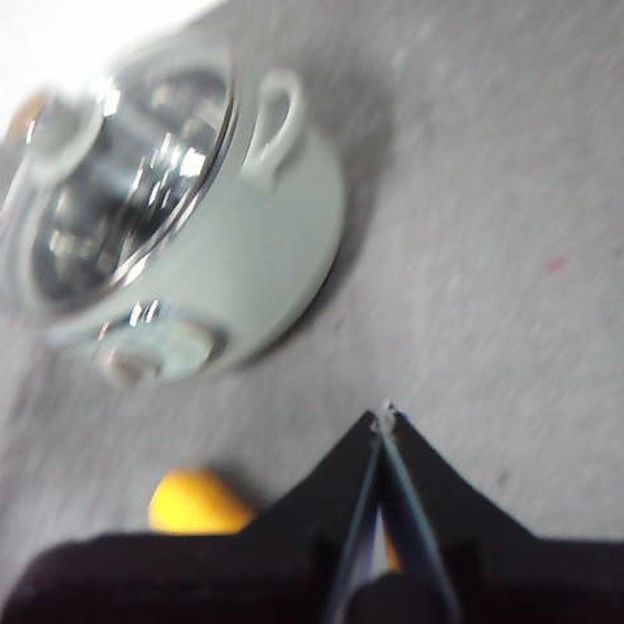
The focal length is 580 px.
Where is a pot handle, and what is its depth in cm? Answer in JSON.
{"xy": [272, 143], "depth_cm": 33.9}
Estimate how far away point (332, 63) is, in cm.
55.6
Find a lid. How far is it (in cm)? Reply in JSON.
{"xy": [64, 226], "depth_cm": 43.3}
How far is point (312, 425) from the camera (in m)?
0.401
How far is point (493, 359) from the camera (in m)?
0.352
